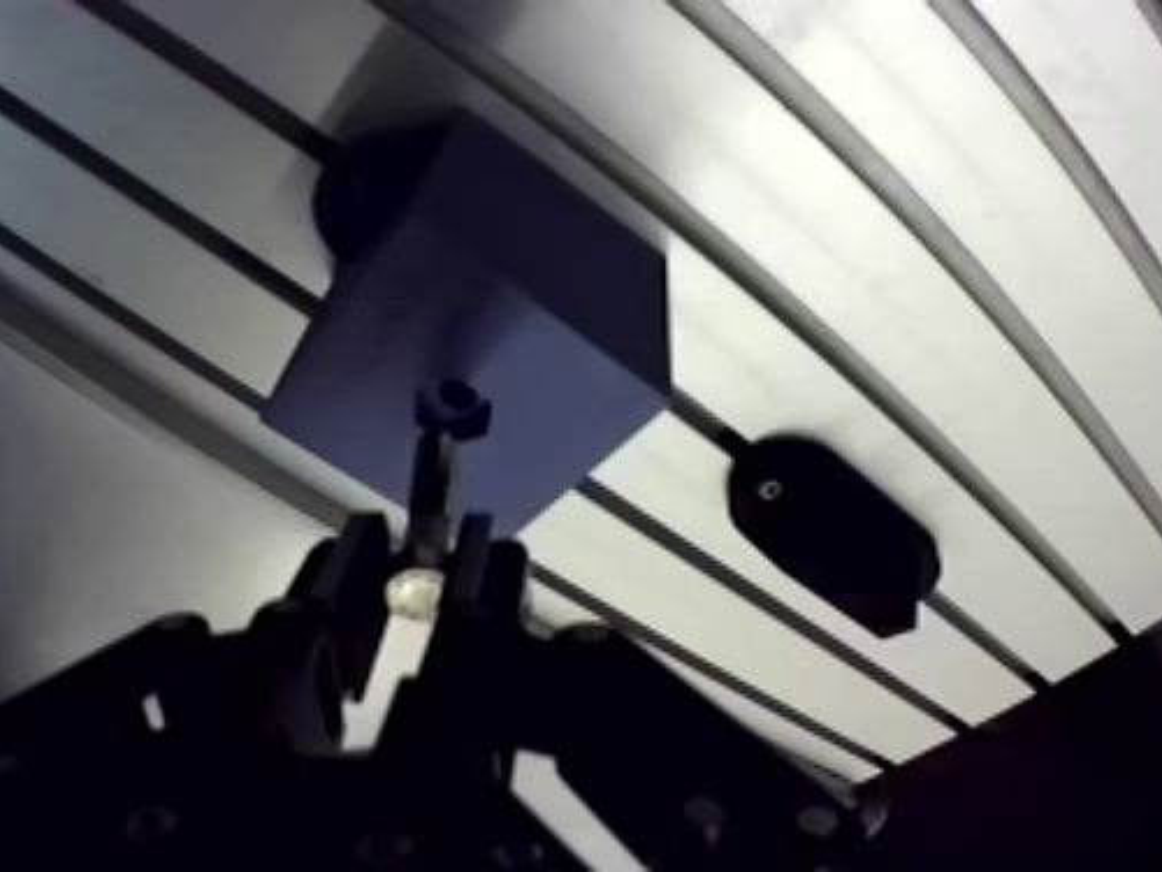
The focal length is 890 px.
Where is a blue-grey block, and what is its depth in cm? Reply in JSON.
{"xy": [502, 286], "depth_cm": 18.8}
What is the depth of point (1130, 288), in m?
0.248
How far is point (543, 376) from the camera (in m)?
0.203
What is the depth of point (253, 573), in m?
0.350
